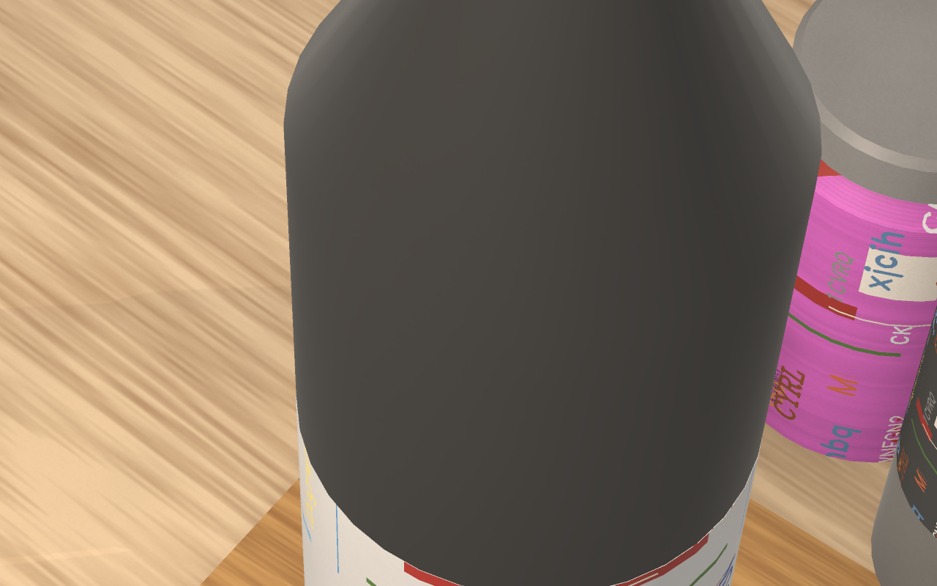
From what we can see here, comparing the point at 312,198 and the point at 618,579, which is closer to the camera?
the point at 312,198

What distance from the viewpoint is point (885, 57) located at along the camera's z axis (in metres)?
0.580

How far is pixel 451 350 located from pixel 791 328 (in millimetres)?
240

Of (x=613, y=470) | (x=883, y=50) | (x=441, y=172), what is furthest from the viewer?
(x=883, y=50)

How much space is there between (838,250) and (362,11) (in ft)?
0.730

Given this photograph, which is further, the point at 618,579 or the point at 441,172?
the point at 618,579

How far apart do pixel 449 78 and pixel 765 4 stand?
394 millimetres

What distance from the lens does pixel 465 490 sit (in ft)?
1.396

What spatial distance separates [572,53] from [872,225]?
0.223 metres

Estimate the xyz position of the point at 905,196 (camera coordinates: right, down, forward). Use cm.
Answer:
(9.8, -2.2, 57.0)

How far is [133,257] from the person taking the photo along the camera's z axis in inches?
27.21

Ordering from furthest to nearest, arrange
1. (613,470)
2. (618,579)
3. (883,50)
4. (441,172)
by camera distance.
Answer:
(883,50), (618,579), (613,470), (441,172)

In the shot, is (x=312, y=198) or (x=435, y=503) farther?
(x=435, y=503)

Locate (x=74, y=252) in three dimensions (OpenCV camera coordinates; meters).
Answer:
(-0.108, -0.011, 0.692)

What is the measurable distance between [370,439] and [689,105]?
89 millimetres

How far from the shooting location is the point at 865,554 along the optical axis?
0.640 meters

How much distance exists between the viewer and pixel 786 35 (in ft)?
2.453

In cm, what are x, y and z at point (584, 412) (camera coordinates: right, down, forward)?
(1.9, 1.9, 40.4)

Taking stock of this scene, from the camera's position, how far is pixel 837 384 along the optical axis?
627 millimetres

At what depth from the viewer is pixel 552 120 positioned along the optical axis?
0.373 metres

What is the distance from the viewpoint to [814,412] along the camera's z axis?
25.15 inches

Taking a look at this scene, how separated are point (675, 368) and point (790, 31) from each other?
0.363 meters

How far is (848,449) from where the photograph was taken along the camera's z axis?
0.646 meters
